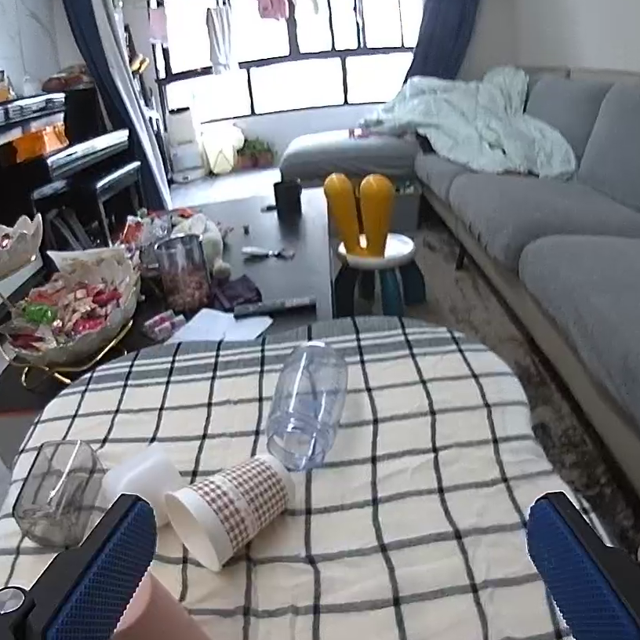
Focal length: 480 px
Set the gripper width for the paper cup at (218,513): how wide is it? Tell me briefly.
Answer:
Measured across, the paper cup at (218,513) comes to 5.6 cm.
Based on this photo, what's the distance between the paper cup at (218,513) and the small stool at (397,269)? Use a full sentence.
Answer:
The real-world distance between the paper cup at (218,513) and the small stool at (397,269) is approximately 132.0 cm.
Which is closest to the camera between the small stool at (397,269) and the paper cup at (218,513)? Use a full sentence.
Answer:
Between the small stool at (397,269) and the paper cup at (218,513), the one that comes first in depth is the paper cup.
